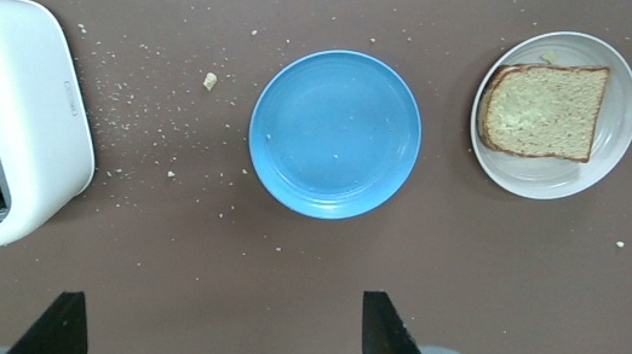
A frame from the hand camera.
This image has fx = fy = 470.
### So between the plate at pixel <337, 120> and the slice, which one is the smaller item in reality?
slice

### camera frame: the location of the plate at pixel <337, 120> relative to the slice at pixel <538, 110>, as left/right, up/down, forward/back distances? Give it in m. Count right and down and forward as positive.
-0.234, 0.011, 0.007

